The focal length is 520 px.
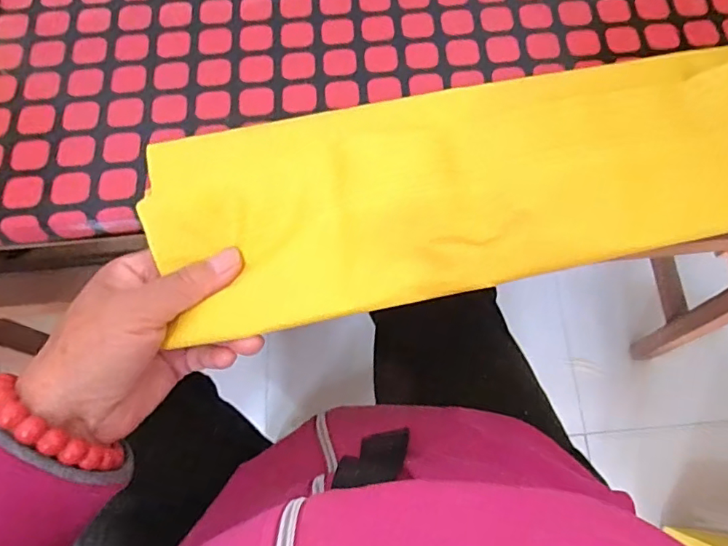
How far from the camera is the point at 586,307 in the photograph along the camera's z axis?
3.257 ft

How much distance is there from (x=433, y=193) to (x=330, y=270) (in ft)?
0.218

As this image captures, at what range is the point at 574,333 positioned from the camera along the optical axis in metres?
0.982

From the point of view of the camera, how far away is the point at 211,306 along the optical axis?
0.281 metres

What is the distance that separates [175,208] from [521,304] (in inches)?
31.77

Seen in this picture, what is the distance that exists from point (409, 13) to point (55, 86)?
0.230 meters

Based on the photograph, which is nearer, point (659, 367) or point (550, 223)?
point (550, 223)

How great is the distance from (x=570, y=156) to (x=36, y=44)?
0.343 meters

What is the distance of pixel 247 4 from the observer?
36.5cm

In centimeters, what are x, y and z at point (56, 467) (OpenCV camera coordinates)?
(-13.5, 8.7, 25.0)

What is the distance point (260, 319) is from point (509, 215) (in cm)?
13.8

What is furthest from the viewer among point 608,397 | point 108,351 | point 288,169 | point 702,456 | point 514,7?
point 608,397

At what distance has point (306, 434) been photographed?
384mm

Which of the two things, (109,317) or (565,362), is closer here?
(109,317)

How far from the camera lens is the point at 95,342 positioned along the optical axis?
0.256m

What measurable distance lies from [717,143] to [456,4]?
19.0 cm

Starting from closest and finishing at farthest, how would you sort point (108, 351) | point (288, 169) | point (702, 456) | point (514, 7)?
point (108, 351) < point (288, 169) < point (514, 7) < point (702, 456)

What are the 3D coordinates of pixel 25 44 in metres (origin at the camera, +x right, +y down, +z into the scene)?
(-0.217, -0.149, 0.371)

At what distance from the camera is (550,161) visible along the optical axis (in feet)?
0.896

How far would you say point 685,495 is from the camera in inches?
33.40

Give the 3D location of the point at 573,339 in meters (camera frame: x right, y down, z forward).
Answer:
(0.410, 0.130, 0.981)

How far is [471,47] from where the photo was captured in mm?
333

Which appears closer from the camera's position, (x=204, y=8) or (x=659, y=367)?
(x=204, y=8)
